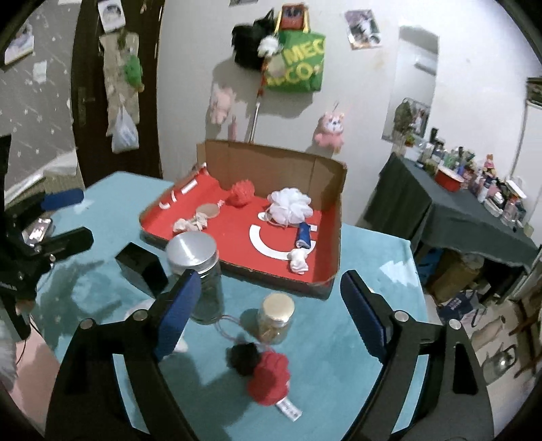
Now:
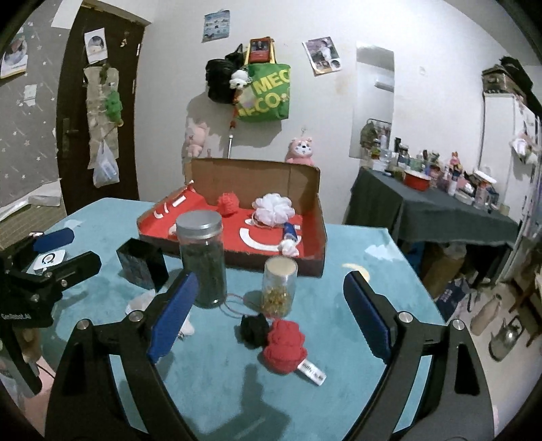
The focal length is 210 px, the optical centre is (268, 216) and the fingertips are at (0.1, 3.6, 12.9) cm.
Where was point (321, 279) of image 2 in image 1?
[325, 303]
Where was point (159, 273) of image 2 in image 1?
[158, 279]
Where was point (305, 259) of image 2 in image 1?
[313, 285]
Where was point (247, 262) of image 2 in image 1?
[251, 274]
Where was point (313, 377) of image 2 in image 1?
[289, 413]
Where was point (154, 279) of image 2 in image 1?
[152, 288]
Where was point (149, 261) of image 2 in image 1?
[147, 269]
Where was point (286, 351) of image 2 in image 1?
[269, 384]
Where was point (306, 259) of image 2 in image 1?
[313, 285]
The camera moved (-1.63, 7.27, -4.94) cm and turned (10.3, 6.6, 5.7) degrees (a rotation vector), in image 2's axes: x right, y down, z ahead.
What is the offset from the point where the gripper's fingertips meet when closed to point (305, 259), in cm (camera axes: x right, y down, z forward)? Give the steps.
Same point in image 1: (313, 285)
Lens distortion: small
With the camera's turn undone = (313, 285) rotated by (-10.3, -6.6, -5.7) degrees = (300, 324)
Shift in y = 324 - 259 = 65 px
Pixels from centre = 324 - 216 = 108 px
Depth = (focal length × move down - pixels from centre × move ahead) / shift = (210 × 7.27 - 108 × (-4.94)) / 65 = (1526.7 - (-533.52)) / 65 = 2060.22 / 65 = 31.7 cm
Right of the camera ≈ 5.7 cm
Down from the camera ≈ 6.6 cm
Offset = (right, down, depth) - fingertips = (5.7, 6.6, 31.7) - (0.1, 3.6, 12.9) = (5.6, 3.0, 18.8) cm
Between the fingers? no
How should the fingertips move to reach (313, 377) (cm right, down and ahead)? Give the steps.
Same point in image 1: (289, 413)
Lens distortion: too large to triangulate
Depth ≈ 16.2 cm
Right of the camera ≈ 4.5 cm
Down from the camera ≈ 16.2 cm
Offset = (right, down, depth) - fingertips = (4.5, 16.2, 16.2) - (0.1, 3.6, 12.9) = (4.4, 12.6, 3.3) cm
Between the fingers? no
